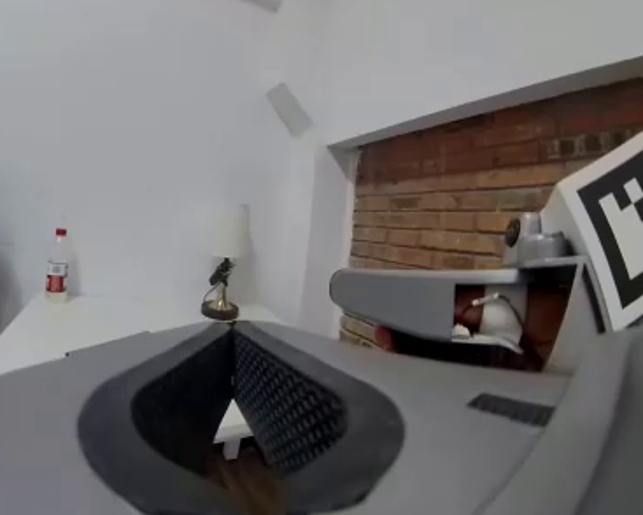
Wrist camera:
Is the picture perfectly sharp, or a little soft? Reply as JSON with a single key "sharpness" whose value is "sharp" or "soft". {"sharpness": "soft"}
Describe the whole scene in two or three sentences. The view looks past a grey gripper with dark, textured jaws toward a white surface against a white wall. A bottle with a red cap and a small lamp with a pale shade stand on that surface. On the right there is a brick wall, with a grey device and part of a black-and-white square marker in front of it.
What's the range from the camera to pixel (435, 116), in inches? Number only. 28
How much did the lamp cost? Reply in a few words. Can't tell from the photo.
